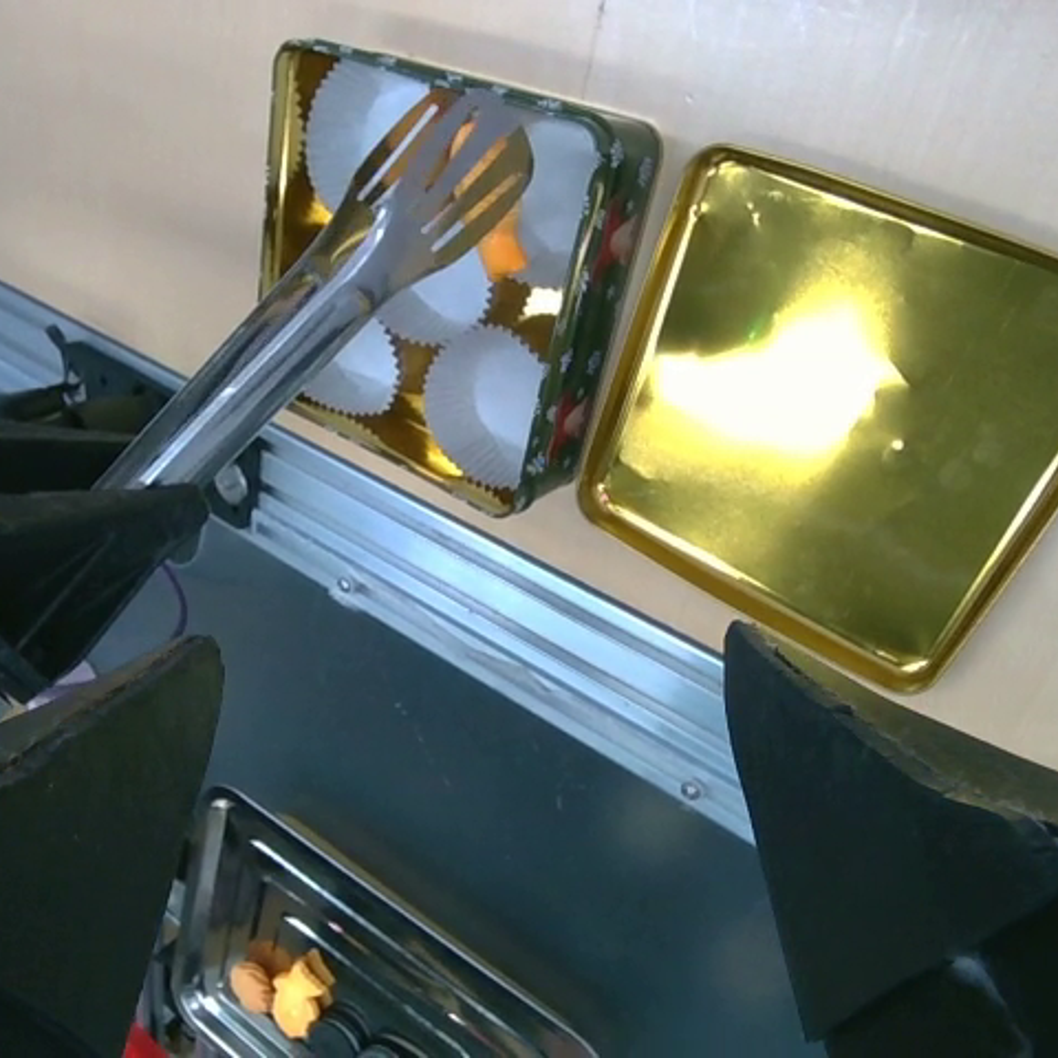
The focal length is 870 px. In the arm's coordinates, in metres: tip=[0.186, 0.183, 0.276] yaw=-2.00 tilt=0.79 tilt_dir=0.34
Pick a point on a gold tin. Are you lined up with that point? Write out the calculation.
Gold tin: at (865, 391)
Spot straight below the gripper: (857, 407)
Offset right in the picture: about 0.002 m
Offset up in the picture: about 0.007 m
Picture right, in the arm's axes = (cos(yaw), sin(yaw)) = (cos(-2.00), sin(-2.00)) = (-0.416, -0.909)
Picture up, in the arm's axes = (-sin(yaw), cos(yaw)) = (0.909, -0.416)
Move = offset right * picture right + offset up * picture up = 0.002 * (-0.416, -0.909) + 0.007 * (0.909, -0.416) = (0.006, -0.005) m
Target = tip + move = (0.186, 0.183) + (0.006, -0.005) = (0.192, 0.178) m
Distance to move = sqrt(0.006^2 + (-0.005)^2) = 0.008 m
Lined up (within 0.02 m)? 0.008 < 0.02, so yes
